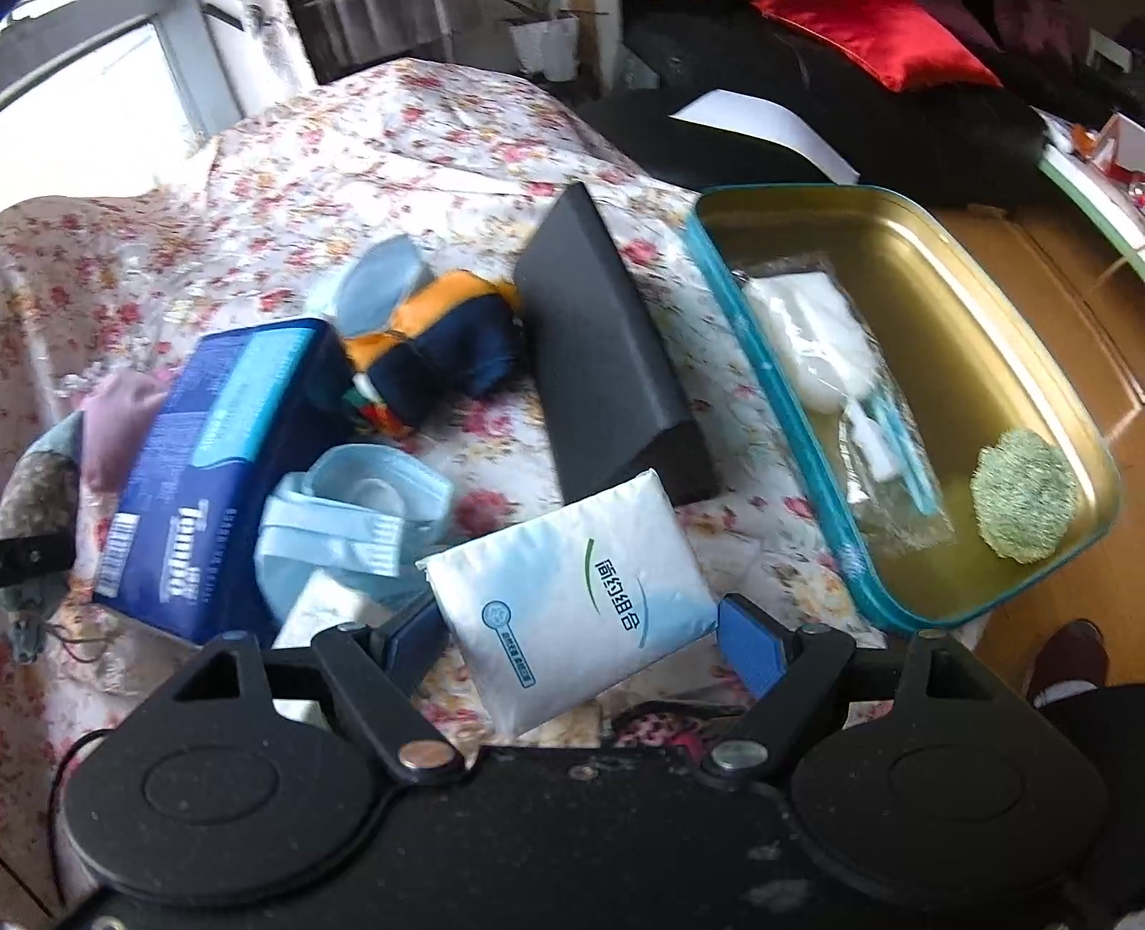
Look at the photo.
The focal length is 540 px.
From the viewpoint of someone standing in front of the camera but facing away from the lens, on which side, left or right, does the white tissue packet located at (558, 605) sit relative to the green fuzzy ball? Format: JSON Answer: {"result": "left"}
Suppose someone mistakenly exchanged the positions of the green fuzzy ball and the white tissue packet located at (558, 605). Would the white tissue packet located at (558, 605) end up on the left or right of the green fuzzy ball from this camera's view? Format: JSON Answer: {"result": "right"}
